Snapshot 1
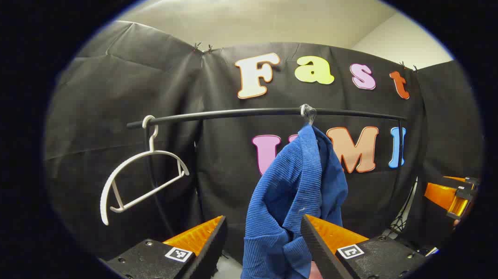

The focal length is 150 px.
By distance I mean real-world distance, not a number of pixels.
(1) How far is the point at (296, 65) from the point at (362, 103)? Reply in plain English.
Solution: Best guess: 45.5 centimetres.
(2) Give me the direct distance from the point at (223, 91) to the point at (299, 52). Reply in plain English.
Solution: Looks like 53.4 centimetres.
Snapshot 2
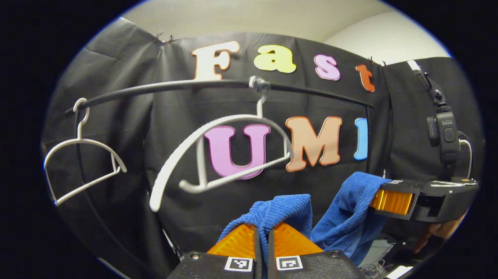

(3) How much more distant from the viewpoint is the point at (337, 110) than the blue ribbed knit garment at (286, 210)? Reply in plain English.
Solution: 60.3 centimetres more distance.
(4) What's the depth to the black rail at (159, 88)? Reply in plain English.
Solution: The black rail at (159, 88) sits about 20.0 centimetres away.
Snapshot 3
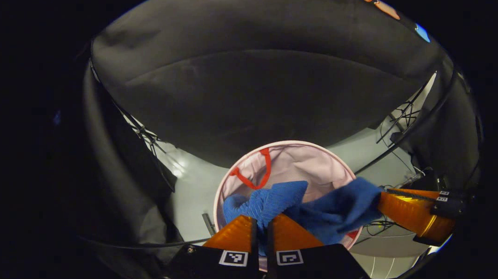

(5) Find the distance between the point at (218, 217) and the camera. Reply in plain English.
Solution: It's roughly 27.4 centimetres from the lens.
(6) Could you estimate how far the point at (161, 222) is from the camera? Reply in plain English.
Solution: Estimated at 53.9 centimetres.
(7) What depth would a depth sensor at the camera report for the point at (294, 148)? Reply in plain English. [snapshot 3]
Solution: 40.4 centimetres from the camera.
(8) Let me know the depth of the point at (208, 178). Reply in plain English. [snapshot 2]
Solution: About 67.0 centimetres from the camera.
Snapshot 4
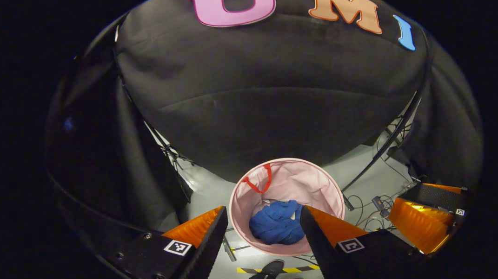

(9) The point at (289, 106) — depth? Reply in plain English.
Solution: The depth is 54.7 centimetres.
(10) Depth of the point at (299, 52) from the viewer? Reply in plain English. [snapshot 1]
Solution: Its depth is about 71.3 centimetres.
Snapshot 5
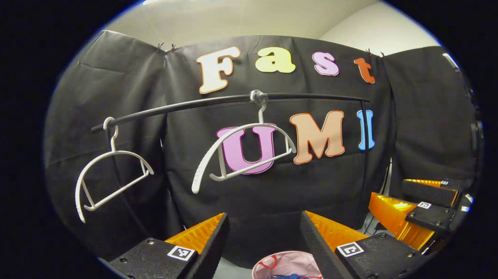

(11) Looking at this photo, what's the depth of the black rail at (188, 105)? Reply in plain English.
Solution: Close to 29.0 centimetres.
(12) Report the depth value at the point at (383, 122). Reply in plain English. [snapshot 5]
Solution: It's roughly 75.0 centimetres from the lens.
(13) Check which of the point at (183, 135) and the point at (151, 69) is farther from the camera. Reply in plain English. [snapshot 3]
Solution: Farther: the point at (183, 135)
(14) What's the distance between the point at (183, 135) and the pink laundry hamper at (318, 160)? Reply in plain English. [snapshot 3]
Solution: I get 50.0 centimetres.
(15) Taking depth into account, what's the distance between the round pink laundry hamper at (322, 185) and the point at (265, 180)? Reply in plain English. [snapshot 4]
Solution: It comes to 22.1 centimetres.
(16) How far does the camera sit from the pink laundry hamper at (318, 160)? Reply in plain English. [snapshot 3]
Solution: Around 39.5 centimetres.
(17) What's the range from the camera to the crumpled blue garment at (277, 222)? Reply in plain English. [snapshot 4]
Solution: 55.9 centimetres or so.
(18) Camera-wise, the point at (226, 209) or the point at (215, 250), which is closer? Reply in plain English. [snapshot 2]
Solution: The point at (215, 250) is closest.
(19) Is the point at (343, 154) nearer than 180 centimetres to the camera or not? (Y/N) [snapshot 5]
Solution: Y
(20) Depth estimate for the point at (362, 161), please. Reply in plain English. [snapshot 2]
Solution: I'd say 74.1 centimetres.
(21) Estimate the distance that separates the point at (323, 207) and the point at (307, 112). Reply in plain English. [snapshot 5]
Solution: I get 63.5 centimetres.
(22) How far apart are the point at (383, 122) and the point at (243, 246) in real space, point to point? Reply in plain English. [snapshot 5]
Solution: About 140.2 centimetres apart.
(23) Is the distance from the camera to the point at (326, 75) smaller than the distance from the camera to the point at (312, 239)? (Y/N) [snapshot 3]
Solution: N
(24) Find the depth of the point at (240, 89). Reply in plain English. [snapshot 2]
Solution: The camera is 68.5 centimetres from the point at (240, 89).
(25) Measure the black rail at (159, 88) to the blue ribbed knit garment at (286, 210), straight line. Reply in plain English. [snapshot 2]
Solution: Around 26.2 centimetres, point to point.
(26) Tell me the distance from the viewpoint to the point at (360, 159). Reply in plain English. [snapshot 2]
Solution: Close to 71.9 centimetres.
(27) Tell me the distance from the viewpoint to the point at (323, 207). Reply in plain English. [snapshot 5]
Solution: Estimated at 71.6 centimetres.
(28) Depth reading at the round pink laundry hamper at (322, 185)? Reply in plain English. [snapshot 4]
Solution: The depth is 46.8 centimetres.
